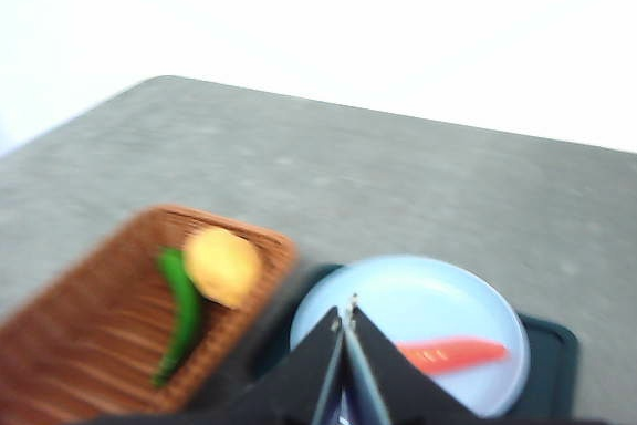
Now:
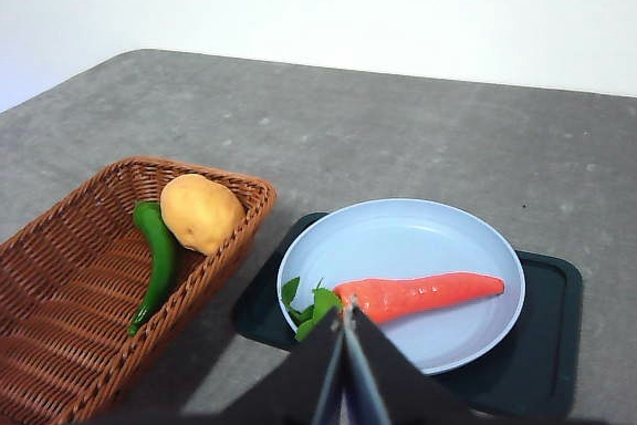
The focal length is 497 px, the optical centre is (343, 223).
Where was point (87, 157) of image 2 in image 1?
[115, 192]
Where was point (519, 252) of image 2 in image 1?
[521, 316]
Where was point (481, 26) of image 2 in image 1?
[494, 77]
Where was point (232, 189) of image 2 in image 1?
[253, 243]
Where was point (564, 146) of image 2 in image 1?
[570, 203]
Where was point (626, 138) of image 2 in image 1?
[630, 198]
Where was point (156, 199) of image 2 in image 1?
[180, 247]
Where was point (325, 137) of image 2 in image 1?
[341, 181]
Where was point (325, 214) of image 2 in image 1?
[340, 266]
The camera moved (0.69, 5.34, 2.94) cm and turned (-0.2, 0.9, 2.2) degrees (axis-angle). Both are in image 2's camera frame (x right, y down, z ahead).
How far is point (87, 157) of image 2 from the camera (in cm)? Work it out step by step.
In image 1: (115, 192)
Lens distortion: small
Corrected for the turn = (115, 192) rotated by (0.2, -0.9, -2.2) degrees = (104, 199)
Disparity in y = 199 - 157 = 42 px
Pixels from centre = 199 - 223 = -24 px
Depth = (focal length * move down - pixels from centre * move ahead) / disparity = (497 * 5.34 - (-24) * 2.94) / 42 = (2653.98 - (-70.56)) / 42 = 2724.54 / 42 = 64.9 cm
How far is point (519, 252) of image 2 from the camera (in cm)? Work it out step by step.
In image 1: (521, 316)
Lens distortion: small
Corrected for the turn = (521, 316) rotated by (0.2, -0.9, -2.2) degrees = (516, 307)
Disparity in y = 307 - 252 = 55 px
Pixels from centre = 307 - 223 = 84 px
Depth = (focal length * move down - pixels from centre * move ahead) / disparity = (497 * 5.34 - 84 * 2.94) / 55 = (2653.98 - 246.96) / 55 = 2407.02 / 55 = 43.8 cm
